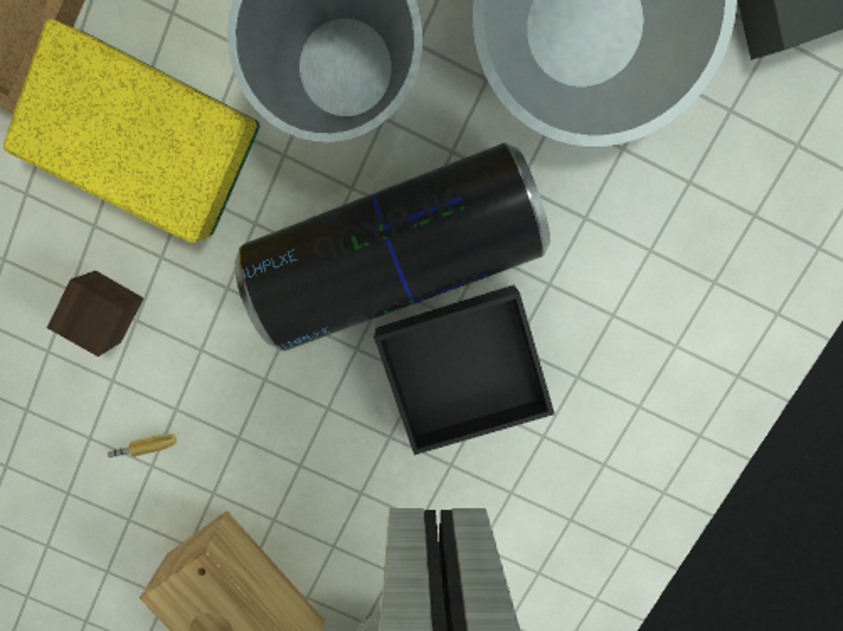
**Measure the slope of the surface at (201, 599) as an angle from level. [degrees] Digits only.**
0

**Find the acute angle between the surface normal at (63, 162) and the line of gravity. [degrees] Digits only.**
0

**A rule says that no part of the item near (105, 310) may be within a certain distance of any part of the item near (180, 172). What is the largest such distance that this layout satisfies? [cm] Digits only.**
4

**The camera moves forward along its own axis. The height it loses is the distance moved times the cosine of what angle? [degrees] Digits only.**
12

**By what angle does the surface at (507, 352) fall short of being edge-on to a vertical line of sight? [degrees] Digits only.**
90

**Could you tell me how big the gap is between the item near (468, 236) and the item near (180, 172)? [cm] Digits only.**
2

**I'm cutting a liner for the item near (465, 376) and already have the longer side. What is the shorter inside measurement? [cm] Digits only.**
6

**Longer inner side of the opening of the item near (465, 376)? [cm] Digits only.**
7

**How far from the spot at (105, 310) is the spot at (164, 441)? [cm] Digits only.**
8

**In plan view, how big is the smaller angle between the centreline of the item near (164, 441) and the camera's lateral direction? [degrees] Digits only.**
14

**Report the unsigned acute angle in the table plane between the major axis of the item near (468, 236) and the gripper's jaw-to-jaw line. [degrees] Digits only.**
21

